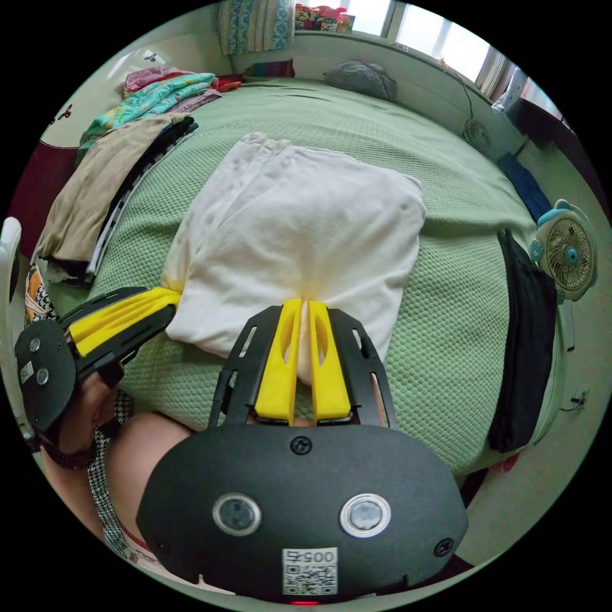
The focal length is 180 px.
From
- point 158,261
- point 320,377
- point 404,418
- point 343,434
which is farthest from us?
point 158,261

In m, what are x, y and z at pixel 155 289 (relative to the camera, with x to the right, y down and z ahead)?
(-0.155, -0.020, 0.141)

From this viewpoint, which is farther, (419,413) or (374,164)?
(374,164)

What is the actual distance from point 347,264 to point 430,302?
0.10m

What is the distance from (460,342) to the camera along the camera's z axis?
15.5cm

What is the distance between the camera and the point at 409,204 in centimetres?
16.0

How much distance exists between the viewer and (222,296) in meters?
0.15

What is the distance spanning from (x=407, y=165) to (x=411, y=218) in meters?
0.18

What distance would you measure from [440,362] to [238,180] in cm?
30.9

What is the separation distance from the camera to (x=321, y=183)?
17.0 centimetres

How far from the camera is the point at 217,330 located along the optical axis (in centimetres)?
13.4

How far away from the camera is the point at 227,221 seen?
15.2 cm

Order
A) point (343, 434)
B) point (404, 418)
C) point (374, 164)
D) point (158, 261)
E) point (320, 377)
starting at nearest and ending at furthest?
point (343, 434)
point (320, 377)
point (404, 418)
point (158, 261)
point (374, 164)

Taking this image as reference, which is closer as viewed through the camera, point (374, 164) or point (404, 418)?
point (404, 418)

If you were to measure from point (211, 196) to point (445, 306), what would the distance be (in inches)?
11.63

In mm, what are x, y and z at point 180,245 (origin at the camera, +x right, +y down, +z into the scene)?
(-137, -69, 155)

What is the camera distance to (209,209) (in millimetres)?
163

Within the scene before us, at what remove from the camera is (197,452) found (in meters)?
0.04

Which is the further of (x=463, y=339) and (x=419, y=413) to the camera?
(x=463, y=339)

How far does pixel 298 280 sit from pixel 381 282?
0.08 metres

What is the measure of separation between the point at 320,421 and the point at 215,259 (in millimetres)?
153

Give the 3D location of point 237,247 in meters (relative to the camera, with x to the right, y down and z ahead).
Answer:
(-0.063, -0.056, 0.148)

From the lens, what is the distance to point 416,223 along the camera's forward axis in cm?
15.9
